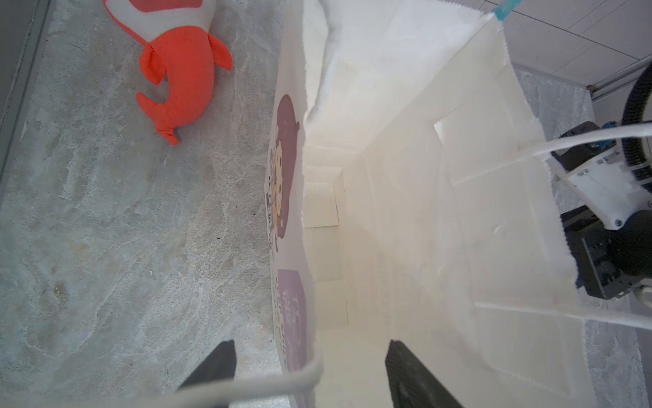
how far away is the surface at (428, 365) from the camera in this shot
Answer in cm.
It's about 18.5cm away.
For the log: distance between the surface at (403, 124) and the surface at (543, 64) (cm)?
I'd say 65.9cm.
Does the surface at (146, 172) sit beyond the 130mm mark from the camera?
Yep
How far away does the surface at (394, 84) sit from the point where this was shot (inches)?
I'd say 7.3in.
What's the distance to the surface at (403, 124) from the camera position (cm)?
About 22.3cm.
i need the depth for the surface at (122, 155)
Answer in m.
It's about 0.301m away.
